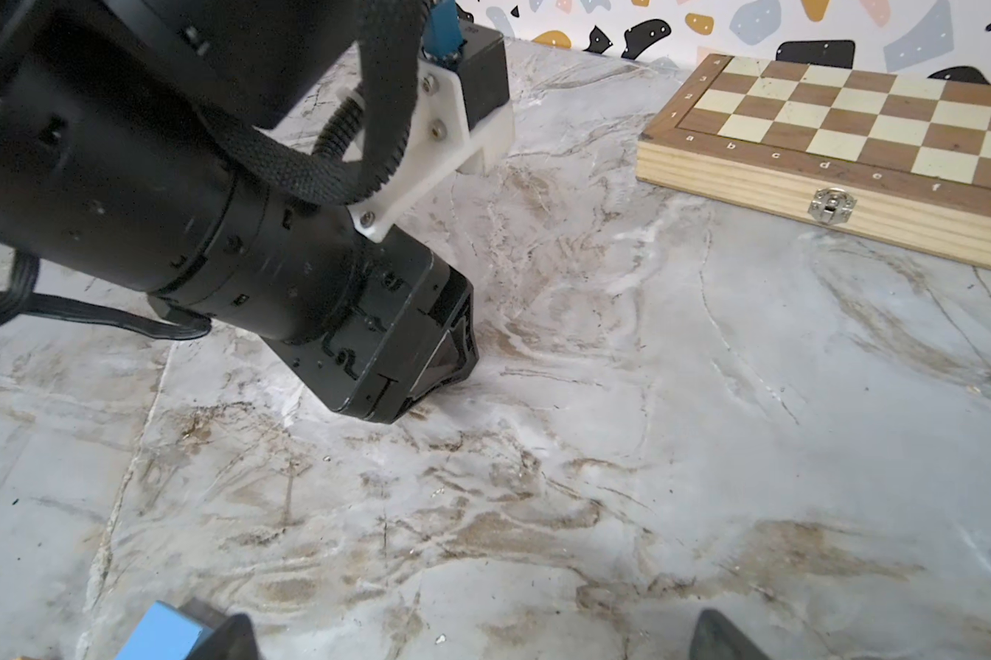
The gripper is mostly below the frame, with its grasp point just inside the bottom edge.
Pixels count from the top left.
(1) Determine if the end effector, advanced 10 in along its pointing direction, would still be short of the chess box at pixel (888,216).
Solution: No.
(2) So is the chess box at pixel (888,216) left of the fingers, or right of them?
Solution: right
